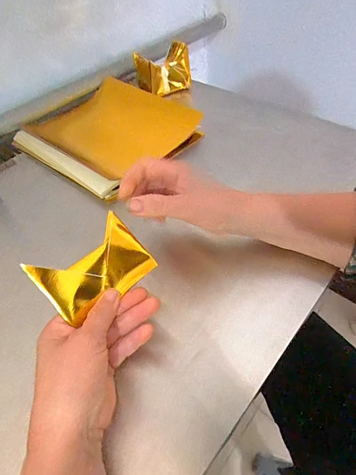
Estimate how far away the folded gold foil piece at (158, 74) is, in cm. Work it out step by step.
Edge pixels: (135, 68), (190, 68)
True size ≈ 11.0 cm
Size in the image = 190 - 135 = 55 px
Focal length ≈ 300 px
Distance from the camera = focal length * true size / size in the image = 300 * 11.0 / 55 = 60.0 cm
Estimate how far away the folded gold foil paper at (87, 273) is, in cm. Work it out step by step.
Edge pixels: (47, 298), (134, 236)
True size ≈ 10.1 cm
Size in the image = sqrt((134 - 47)^2 + (298 - 236)^2) = 107 px
Distance from the camera = focal length * true size / size in the image = 300 * 10.1 / 107 = 28.3 cm
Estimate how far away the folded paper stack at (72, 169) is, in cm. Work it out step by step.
Edge pixels: (13, 137), (116, 194)
True size ≈ 17.9 cm
Size in the image = sqrt((116 - 13)^2 + (194 - 137)^2) = 118 px
Distance from the camera = focal length * true size / size in the image = 300 * 17.9 / 118 = 45.5 cm
